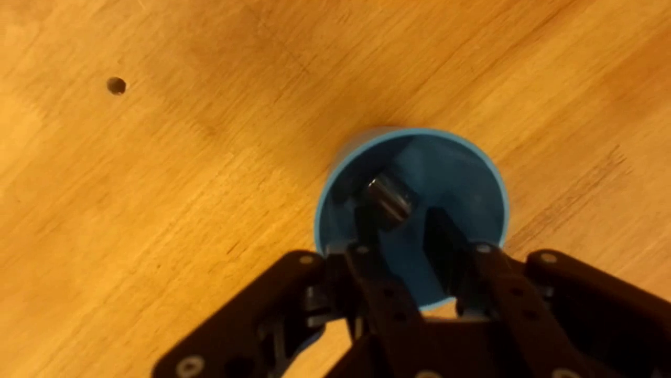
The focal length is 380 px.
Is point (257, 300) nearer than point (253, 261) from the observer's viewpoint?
Yes

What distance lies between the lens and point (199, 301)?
0.821 ft

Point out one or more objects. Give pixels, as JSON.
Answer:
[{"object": "cup", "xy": [467, 174]}]

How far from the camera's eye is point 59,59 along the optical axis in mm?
203

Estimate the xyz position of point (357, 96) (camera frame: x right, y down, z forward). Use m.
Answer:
(0.012, -0.053, 0.216)

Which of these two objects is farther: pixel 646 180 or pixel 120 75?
pixel 646 180

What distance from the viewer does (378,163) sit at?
0.709 ft

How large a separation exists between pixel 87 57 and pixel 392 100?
165mm

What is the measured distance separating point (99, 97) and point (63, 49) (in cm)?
2.8

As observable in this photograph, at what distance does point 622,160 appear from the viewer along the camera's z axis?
0.235 metres

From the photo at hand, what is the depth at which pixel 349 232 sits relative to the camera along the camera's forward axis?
0.201 m

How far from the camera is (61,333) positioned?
252 millimetres

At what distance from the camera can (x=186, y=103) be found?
21.3cm

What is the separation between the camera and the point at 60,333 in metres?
0.253

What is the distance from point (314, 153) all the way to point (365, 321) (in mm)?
140

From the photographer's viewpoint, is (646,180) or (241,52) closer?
(241,52)

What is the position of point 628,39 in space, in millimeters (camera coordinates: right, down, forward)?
(162, -84, 214)

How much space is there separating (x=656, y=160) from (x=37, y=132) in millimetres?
362
